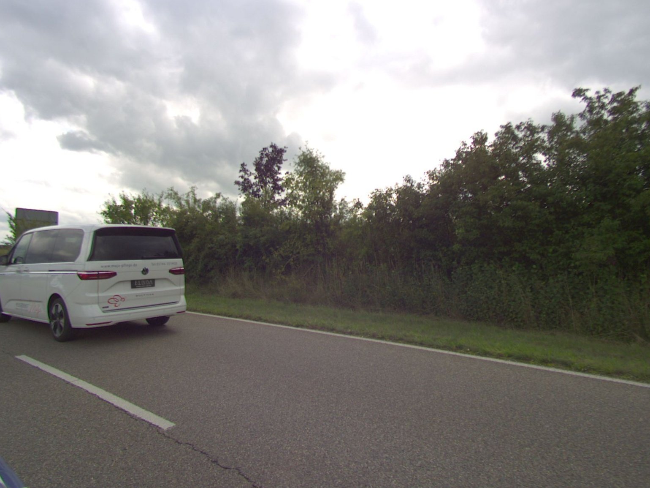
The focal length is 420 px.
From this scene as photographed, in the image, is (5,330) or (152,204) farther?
(152,204)

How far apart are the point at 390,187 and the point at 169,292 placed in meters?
7.19

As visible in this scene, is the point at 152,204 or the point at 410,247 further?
the point at 152,204

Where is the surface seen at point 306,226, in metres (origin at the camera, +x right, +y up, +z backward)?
(-0.59, 0.55, -13.42)

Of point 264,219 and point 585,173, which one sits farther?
point 264,219

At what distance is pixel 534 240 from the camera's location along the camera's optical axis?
29.6 feet

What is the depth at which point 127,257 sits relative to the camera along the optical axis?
18.6 feet

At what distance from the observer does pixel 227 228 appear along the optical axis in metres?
15.8

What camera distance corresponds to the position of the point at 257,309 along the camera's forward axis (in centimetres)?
1072

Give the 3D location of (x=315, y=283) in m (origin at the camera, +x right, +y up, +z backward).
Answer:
(-0.29, -1.09, -12.05)

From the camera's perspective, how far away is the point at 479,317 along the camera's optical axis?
8443 mm

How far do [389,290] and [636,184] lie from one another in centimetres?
506

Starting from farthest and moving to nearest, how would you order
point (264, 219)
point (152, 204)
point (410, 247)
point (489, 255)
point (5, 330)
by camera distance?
point (152, 204)
point (264, 219)
point (410, 247)
point (489, 255)
point (5, 330)

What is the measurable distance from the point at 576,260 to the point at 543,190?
148 cm

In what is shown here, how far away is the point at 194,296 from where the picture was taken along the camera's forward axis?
6366 mm

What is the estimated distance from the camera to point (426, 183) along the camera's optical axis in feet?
36.9

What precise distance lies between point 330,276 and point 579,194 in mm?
6234

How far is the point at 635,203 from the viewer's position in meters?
7.71

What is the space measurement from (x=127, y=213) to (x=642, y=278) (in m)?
17.0

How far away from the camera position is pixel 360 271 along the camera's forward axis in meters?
11.8

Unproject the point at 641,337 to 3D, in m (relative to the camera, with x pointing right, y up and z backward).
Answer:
(4.98, -1.43, -6.72)

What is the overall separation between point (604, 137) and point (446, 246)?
3.86m

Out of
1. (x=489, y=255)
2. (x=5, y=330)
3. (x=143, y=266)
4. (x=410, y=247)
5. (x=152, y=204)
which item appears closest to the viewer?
(x=143, y=266)
